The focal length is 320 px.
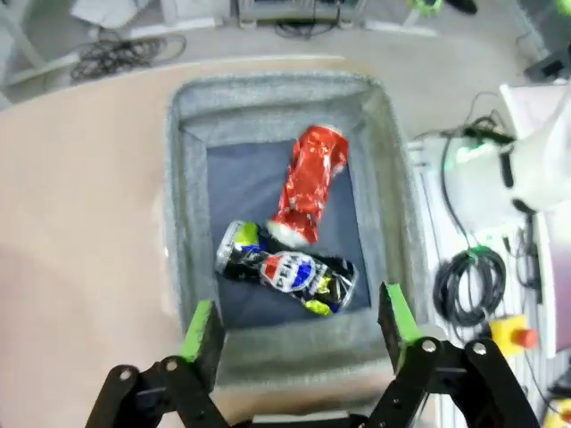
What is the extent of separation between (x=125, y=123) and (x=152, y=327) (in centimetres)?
24.0

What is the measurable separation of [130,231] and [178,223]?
9.3cm

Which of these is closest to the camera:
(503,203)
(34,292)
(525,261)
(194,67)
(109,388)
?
(109,388)

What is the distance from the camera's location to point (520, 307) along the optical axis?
54.5cm

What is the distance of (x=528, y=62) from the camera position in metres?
1.62

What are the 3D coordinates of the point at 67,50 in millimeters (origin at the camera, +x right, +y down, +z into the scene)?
(-1099, -849, 1197)

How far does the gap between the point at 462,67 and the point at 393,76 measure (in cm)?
51.4

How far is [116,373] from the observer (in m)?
0.09

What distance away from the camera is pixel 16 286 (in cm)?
28.9

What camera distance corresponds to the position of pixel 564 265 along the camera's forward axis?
0.50 metres

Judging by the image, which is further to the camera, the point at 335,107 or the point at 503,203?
the point at 503,203

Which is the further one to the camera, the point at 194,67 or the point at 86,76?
the point at 86,76

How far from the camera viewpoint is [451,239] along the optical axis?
0.52 meters

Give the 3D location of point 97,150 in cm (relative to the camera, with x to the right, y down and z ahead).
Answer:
(-22.5, -8.2, 33.6)

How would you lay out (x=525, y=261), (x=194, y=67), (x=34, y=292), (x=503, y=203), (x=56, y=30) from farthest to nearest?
(x=56, y=30) → (x=525, y=261) → (x=503, y=203) → (x=194, y=67) → (x=34, y=292)

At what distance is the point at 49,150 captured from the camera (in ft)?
1.07

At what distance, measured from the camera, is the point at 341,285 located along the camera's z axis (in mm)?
299

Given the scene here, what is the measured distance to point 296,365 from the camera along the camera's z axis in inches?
11.64

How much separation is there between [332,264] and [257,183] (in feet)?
0.40

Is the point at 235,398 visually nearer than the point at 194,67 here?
Yes

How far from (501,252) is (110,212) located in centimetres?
65.9

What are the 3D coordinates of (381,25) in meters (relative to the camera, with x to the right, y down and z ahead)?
(0.500, -1.018, 1.437)

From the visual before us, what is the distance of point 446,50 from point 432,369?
1.93 metres
